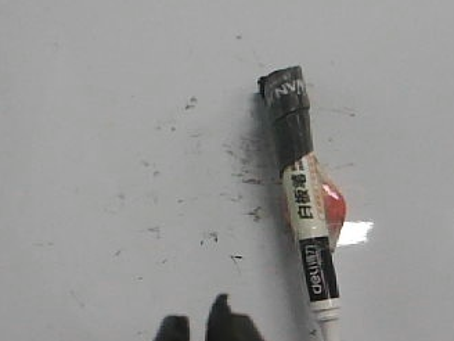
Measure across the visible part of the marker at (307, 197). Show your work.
Actual size: about 12.3 cm
Endpoints: (278, 71), (340, 336)
Apparent size = sqrt((340 - 278)^2 + (336 - 71)^2) = 272 px
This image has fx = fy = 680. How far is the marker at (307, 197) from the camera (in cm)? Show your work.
Depth = focal length * actual size / apparent size = 680 * 12.3 / 272 = 30.8 cm
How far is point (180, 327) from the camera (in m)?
0.120
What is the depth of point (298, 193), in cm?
30.5
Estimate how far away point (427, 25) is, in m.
0.334
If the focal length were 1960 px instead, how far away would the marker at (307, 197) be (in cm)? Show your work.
Depth = focal length * actual size / apparent size = 1960 * 12.3 / 272 = 88.6 cm
